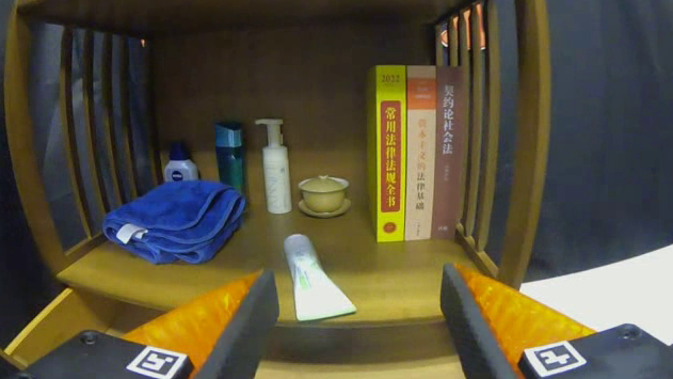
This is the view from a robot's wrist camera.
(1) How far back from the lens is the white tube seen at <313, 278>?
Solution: 15 inches
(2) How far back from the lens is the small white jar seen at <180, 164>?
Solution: 25 inches
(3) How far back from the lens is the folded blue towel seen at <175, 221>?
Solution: 18 inches
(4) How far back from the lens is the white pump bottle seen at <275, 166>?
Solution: 25 inches
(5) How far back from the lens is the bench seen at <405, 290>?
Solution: 15 inches
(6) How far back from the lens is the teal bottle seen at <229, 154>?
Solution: 24 inches
